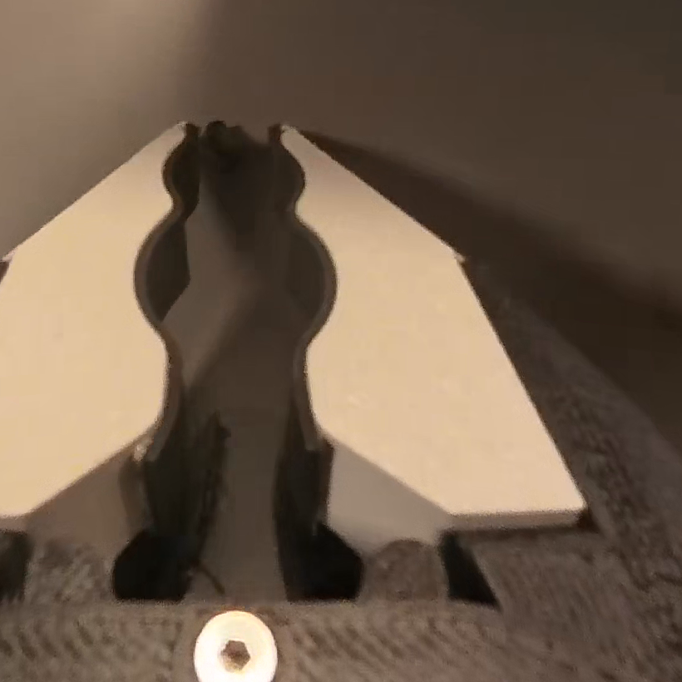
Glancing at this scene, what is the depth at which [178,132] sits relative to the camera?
0.118 meters

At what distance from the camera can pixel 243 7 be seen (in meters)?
0.150

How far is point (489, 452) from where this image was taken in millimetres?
77

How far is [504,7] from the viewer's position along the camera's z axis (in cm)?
15.6

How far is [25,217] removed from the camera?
0.463 ft
